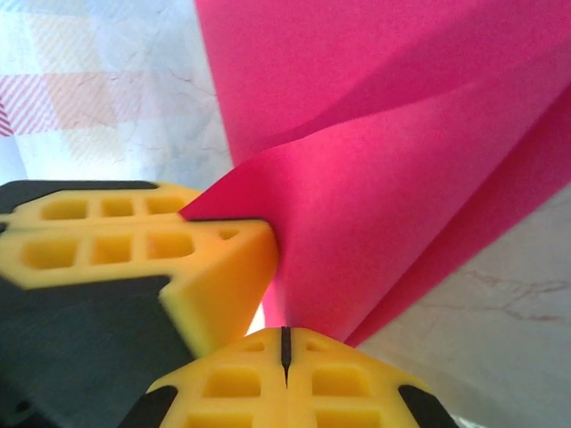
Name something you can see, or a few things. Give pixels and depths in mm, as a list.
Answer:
- sheet [401, 178]: 63 mm

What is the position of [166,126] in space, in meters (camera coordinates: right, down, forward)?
(-0.045, -0.035, 0.136)

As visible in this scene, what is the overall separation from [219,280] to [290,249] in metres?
0.02

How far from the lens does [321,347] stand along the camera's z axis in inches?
3.06

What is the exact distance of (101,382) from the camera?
0.07m

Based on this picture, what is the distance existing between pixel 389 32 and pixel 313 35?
0.061 feet

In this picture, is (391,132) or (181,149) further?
(181,149)

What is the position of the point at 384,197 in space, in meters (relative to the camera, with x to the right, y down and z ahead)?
(0.020, -0.003, 0.066)

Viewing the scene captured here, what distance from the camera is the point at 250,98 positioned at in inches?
3.74

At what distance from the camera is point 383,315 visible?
8.0 centimetres

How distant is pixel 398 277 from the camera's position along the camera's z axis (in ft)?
0.23

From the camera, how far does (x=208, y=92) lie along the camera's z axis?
0.358 ft

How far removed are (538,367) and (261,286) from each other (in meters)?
0.06

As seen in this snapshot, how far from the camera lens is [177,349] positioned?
0.07 m

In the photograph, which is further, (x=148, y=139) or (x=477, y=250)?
(x=148, y=139)

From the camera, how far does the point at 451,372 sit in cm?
7.3

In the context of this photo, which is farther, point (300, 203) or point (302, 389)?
point (300, 203)
